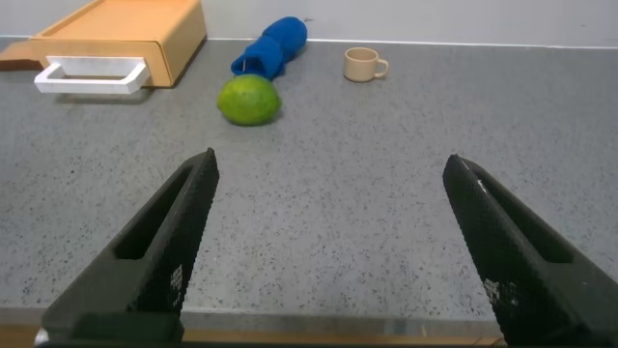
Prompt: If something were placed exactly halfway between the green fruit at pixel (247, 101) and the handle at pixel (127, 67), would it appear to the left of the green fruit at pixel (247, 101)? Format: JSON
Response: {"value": "yes"}

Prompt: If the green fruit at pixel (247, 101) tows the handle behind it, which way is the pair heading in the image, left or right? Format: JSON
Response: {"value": "right"}

